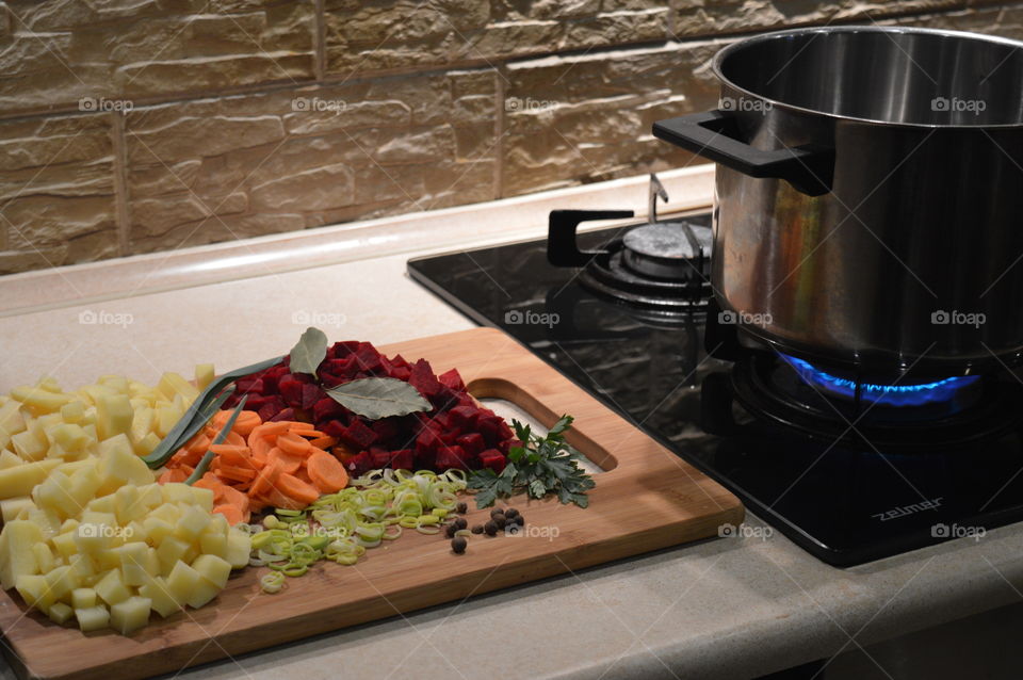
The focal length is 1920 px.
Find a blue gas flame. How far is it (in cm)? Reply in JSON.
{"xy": [883, 390], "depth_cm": 120.1}
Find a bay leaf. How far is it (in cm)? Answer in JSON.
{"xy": [379, 398], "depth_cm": 115.4}
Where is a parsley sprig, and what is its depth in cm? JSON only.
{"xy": [536, 469], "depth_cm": 112.2}
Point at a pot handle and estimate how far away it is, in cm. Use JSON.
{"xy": [749, 158], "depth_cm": 110.3}
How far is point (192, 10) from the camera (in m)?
1.395
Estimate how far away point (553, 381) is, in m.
1.246
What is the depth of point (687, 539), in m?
1.094
